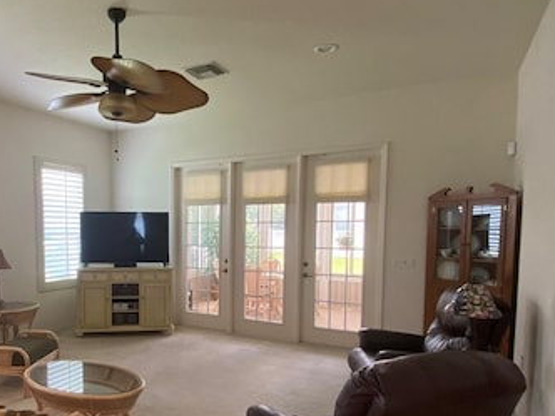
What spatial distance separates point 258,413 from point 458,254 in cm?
320

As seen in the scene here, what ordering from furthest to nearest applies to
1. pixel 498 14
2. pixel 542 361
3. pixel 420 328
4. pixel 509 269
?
1. pixel 420 328
2. pixel 509 269
3. pixel 498 14
4. pixel 542 361

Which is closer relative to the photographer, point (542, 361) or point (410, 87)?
point (542, 361)

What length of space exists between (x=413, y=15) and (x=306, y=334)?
3.56m

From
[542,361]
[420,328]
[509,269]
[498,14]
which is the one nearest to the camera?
[542,361]

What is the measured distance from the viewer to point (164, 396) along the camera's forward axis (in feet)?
11.7

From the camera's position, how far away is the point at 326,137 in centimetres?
560

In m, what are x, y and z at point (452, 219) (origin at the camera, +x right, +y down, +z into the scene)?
(1.61, 0.15, 4.94)

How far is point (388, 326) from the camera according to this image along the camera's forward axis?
5293mm

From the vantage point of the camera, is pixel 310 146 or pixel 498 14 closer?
pixel 498 14

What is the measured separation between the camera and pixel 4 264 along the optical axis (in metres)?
4.27

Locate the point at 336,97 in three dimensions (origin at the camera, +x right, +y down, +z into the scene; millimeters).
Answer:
(579, -1191, 5540)

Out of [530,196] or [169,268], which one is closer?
[530,196]

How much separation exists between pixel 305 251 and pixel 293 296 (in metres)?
0.57

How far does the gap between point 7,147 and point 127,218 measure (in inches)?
65.6

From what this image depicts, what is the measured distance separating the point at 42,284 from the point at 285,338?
3121 millimetres

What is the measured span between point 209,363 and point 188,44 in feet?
9.89

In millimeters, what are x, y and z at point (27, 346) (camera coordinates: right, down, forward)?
(-2142, 1188, 3481)

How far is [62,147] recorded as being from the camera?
5.68m

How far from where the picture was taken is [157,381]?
3.91 meters

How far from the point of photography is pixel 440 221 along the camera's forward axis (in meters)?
4.99

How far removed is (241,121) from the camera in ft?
19.6

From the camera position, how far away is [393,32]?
3.82m
